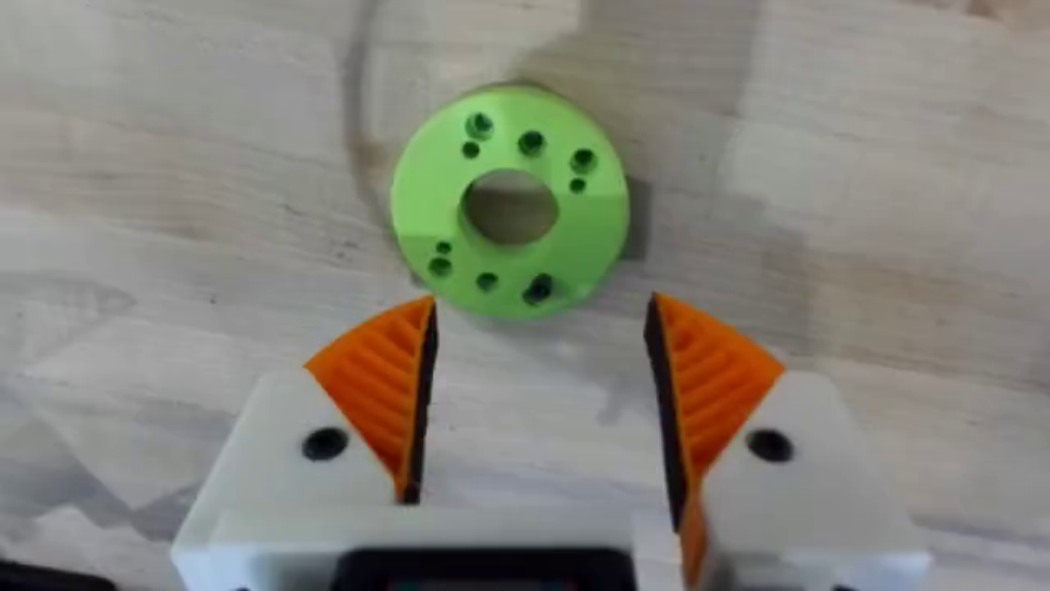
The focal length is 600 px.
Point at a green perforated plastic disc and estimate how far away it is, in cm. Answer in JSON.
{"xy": [512, 128], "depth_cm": 20.8}
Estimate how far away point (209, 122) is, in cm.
23.4
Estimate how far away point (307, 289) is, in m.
0.265
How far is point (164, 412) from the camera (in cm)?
30.2
